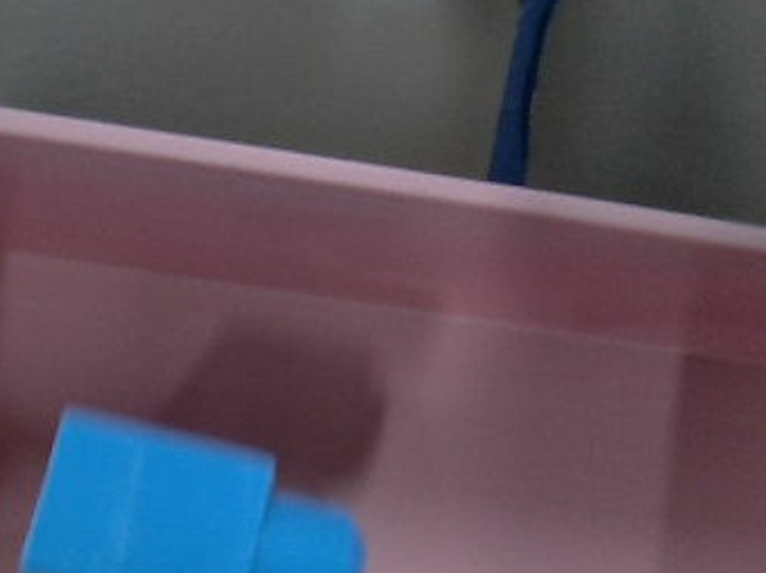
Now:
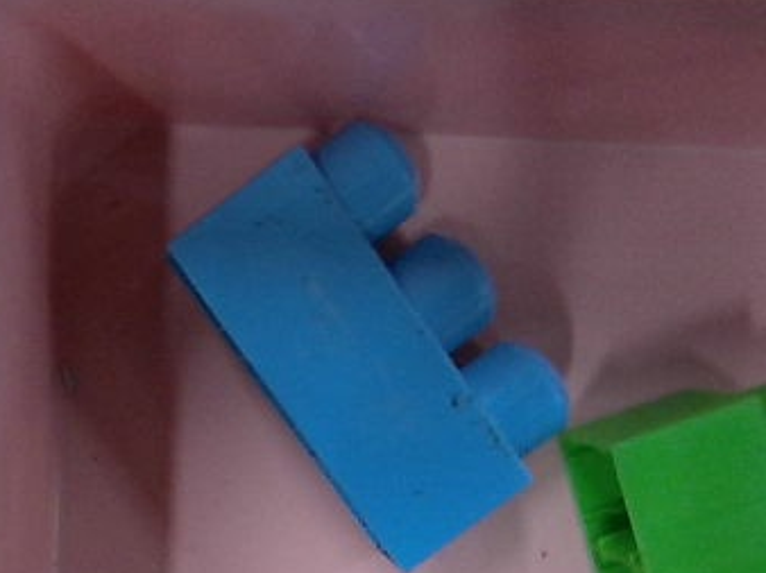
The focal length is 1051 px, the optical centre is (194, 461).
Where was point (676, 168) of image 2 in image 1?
[499, 340]
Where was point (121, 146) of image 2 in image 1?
out of view
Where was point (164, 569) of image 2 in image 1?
out of view
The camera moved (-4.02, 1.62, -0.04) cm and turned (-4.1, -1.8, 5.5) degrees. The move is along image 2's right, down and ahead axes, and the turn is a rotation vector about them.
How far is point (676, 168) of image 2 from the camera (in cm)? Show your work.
In image 1: (499, 340)
Lens distortion: small
Without the rotation = (499, 340) rotated by (4.1, 1.8, -5.5) degrees = (522, 231)
Parallax in x = 522 - 676 = -154 px
Pixels from centre = 522 - 194 = 328 px
Depth = (focal length * move right - pixels from centre * move ahead) / parallax = (1051 * (-4.02) - 328 * (-0.04)) / (-154) = (-4225.02 - (-13.12)) / (-154) = -4211.9 / (-154) = 27.3 cm
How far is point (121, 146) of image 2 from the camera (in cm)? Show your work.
In image 1: out of view, so can't triangulate
Depth by eye ~ 26.7 cm
